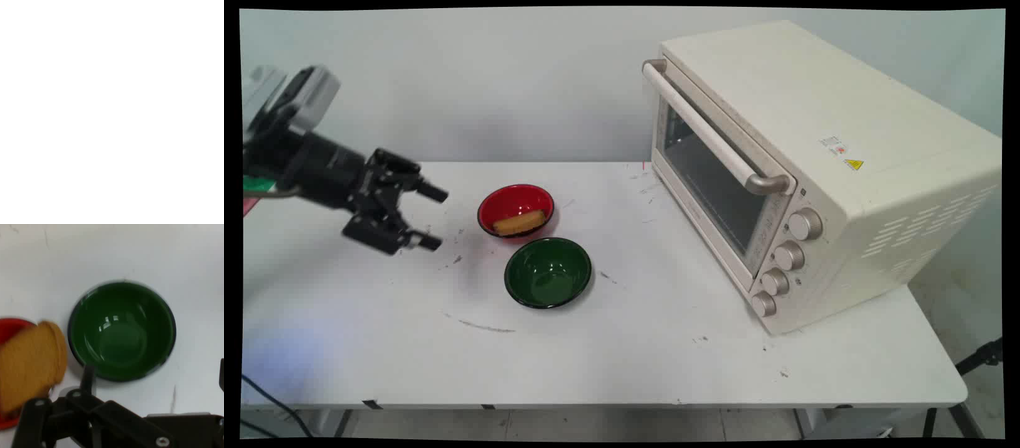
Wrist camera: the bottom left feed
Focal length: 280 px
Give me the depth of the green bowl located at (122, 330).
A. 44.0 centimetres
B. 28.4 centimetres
A
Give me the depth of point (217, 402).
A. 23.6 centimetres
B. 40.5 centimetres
B
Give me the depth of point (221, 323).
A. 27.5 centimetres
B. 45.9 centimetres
B
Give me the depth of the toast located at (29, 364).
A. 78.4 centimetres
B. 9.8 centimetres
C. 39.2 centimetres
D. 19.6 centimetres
C
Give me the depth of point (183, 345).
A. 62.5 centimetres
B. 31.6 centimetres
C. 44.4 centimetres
C
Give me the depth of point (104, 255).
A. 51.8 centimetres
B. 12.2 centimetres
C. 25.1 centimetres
A
